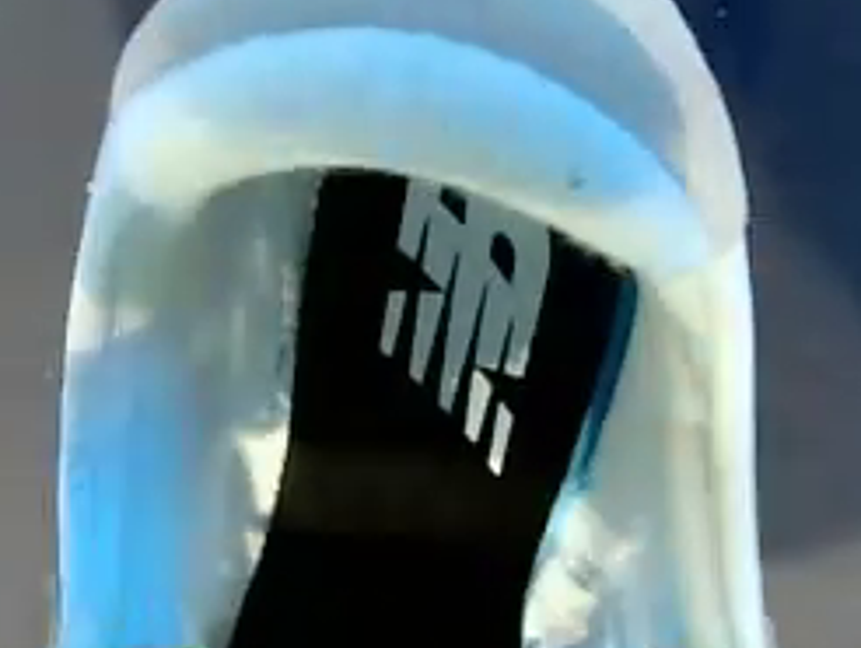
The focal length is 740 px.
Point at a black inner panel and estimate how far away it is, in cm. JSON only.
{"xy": [418, 467], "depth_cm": 13.7}
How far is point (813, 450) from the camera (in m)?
0.18
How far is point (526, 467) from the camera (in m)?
0.13
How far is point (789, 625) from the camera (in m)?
0.20
